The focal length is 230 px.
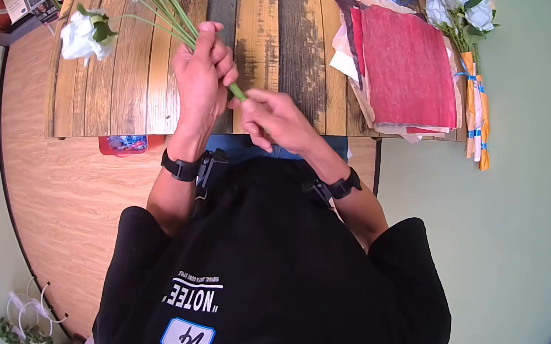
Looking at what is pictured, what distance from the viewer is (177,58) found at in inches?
9.28

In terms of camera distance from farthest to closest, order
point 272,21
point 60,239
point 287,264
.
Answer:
point 60,239 > point 272,21 > point 287,264

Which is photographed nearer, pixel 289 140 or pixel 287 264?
pixel 287 264

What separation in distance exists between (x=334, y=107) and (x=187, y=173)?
0.279 metres

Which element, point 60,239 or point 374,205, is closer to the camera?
point 374,205

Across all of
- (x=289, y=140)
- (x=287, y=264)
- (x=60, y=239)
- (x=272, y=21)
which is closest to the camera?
(x=287, y=264)

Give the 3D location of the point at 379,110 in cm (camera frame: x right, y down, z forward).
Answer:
(20.2, -11.4, 39.6)

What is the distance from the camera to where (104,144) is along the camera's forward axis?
817mm

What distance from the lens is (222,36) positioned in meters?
0.344

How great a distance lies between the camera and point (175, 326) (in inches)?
6.25

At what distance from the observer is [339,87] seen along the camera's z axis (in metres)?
0.391

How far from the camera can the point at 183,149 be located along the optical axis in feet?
0.942

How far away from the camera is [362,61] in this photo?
372 millimetres

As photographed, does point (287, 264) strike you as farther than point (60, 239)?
No

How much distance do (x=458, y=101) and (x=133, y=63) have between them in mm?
732

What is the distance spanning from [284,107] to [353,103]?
0.165 meters

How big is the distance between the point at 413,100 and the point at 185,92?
43.5cm

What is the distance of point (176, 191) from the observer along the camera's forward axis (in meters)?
0.324

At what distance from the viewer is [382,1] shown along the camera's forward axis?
0.360 meters

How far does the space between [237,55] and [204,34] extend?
0.140m

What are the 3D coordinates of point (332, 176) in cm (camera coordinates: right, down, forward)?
(9.5, 0.8, 37.3)

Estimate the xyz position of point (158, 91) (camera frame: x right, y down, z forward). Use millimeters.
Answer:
(-211, -144, 354)

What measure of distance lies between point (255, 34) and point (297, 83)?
0.388ft
